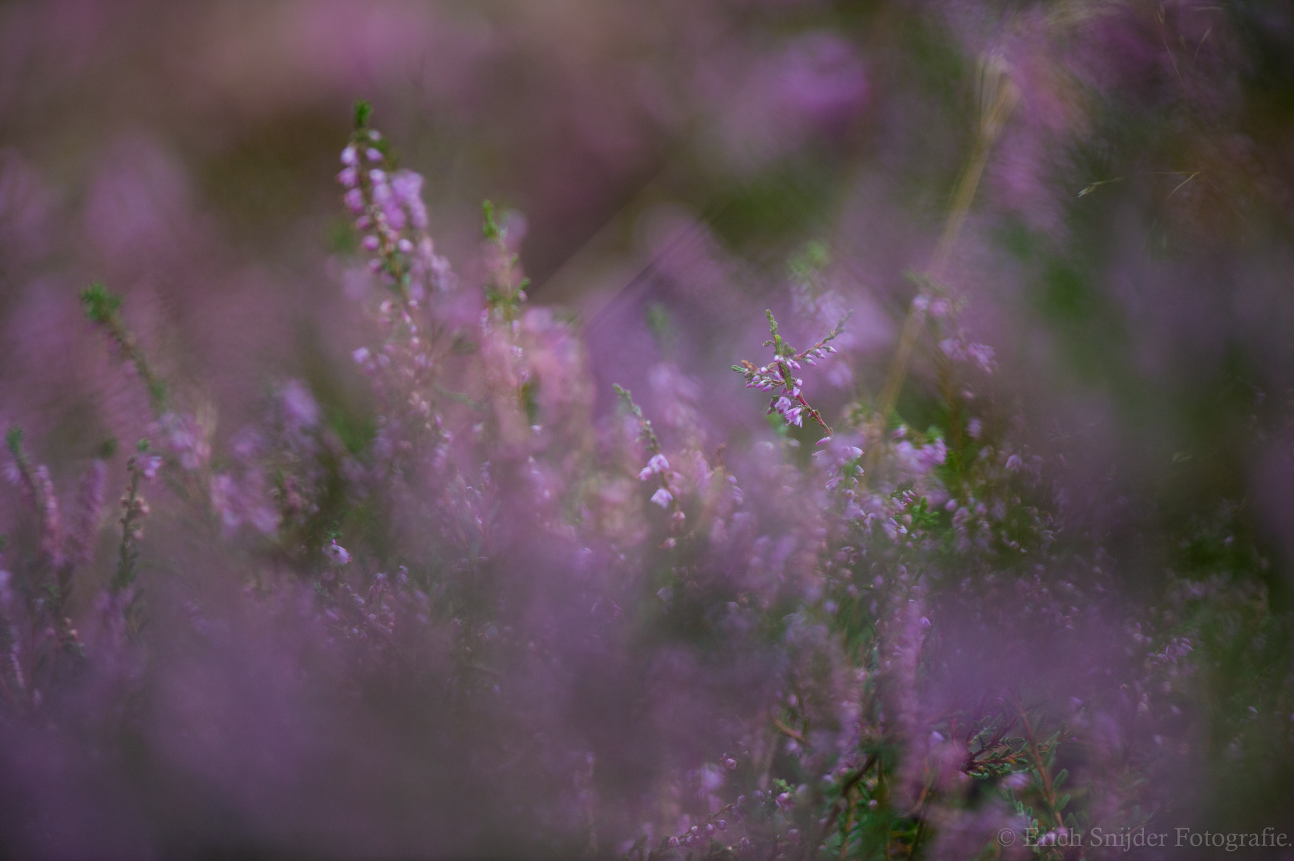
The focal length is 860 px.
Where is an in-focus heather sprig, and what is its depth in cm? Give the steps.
Location: (391, 215)
Opposite edges: (355, 108), (422, 295)
Size in the image = √((422 - 355)² + (295 - 108)²) = 199 px
Actual size ≈ 5.5 cm
Depth = focal length · actual size / size in the image = 860 · 5.5 / 199 = 23.8 cm
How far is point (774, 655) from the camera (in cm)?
20.9
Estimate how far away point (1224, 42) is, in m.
0.237
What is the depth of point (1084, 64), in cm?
25.8
